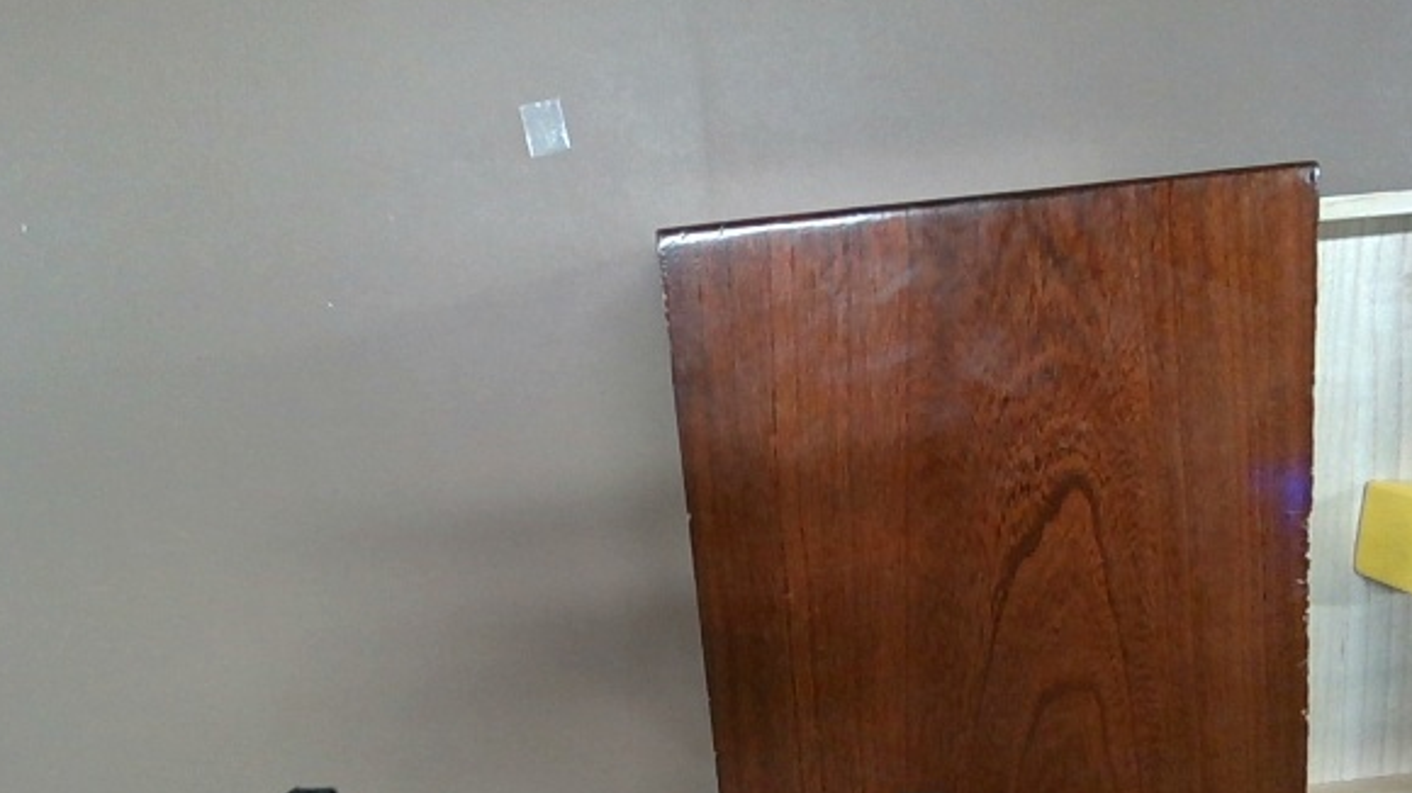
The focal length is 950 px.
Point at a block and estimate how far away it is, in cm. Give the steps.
Location: (1408, 541)
Edges: (1401, 480), (1401, 592)
Size in the image = 592 - 480 = 112 px
Actual size ≈ 5.5 cm
Depth = focal length × actual size / size in the image = 950 × 5.5 / 112 = 46.7 cm
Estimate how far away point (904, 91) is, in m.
0.547
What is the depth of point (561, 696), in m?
0.610
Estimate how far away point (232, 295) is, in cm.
55.9
